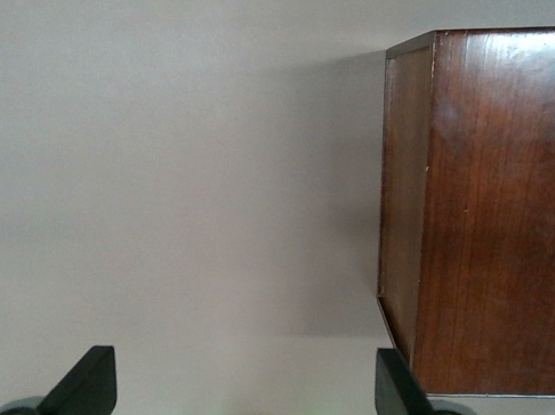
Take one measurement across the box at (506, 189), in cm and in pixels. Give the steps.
Real span ≈ 33.9 cm
Edges: (506, 30), (506, 393)
Span in pixels = 393 − 30 = 363 px
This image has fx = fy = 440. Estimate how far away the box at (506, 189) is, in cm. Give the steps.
Distance = focal length × real span / span in pixels = 440 × 33.9 / 363 = 41.1 cm
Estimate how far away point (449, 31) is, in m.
0.356
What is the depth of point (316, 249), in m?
0.630
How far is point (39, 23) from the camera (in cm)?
57.5
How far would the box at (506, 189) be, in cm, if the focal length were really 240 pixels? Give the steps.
Distance = focal length × real span / span in pixels = 240 × 33.9 / 363 = 22.4 cm
